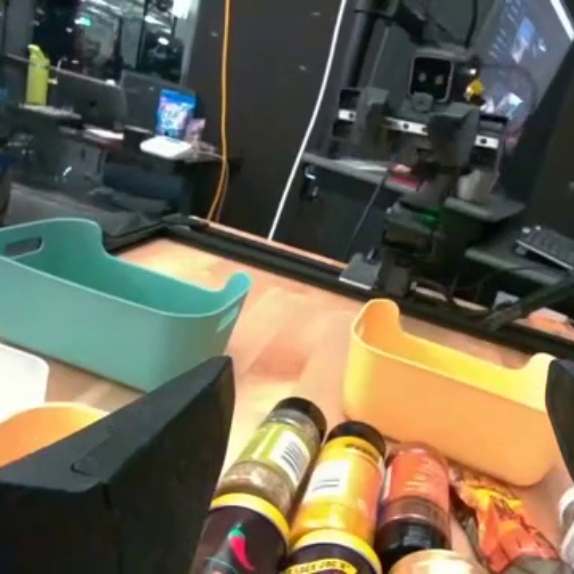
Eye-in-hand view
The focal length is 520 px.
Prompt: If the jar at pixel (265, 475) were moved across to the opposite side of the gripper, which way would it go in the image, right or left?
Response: right

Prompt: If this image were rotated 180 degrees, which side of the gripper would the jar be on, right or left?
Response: right

